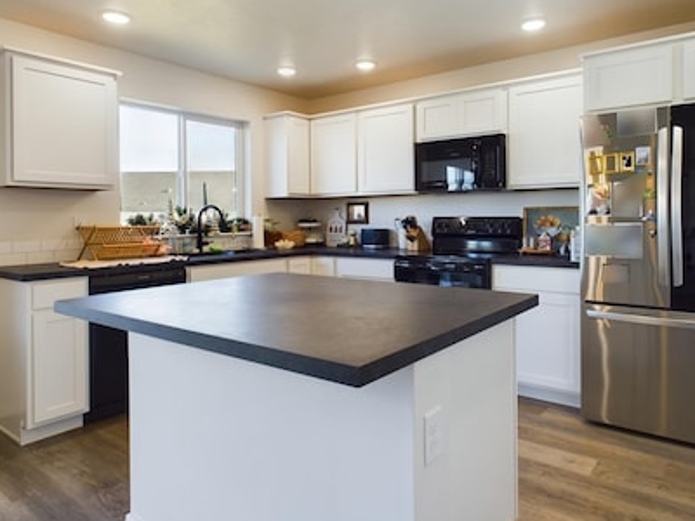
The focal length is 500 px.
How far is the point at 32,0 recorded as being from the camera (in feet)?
9.49

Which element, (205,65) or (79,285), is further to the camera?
(205,65)

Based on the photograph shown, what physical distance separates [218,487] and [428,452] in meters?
0.81

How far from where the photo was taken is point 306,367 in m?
1.06

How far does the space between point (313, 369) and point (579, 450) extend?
2.16 meters

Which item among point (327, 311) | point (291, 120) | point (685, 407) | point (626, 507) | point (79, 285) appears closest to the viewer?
point (327, 311)

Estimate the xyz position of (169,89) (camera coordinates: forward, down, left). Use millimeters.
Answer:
(4022, -1372, 1405)

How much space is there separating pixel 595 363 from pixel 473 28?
225cm

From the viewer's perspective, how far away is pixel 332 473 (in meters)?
1.39

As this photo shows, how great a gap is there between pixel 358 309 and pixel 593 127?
2017mm

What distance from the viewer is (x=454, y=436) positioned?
1.43 metres

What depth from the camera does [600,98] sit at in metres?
2.76

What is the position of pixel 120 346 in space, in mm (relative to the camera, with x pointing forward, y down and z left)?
(3299, 532, 1416)

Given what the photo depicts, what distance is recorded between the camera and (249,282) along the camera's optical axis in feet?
7.68

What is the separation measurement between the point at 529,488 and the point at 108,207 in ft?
10.7

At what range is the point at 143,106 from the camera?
3977mm

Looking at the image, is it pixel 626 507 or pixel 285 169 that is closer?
pixel 626 507

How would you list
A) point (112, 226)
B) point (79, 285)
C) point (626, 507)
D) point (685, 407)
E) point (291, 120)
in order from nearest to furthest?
point (626, 507) < point (685, 407) < point (79, 285) < point (112, 226) < point (291, 120)

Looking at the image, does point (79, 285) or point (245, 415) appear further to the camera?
point (79, 285)

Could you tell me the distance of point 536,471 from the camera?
94.7 inches

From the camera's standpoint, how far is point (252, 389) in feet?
5.16

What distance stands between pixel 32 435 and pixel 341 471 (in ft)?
7.87

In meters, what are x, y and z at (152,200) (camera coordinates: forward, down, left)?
(4.13, -0.49, 1.56)
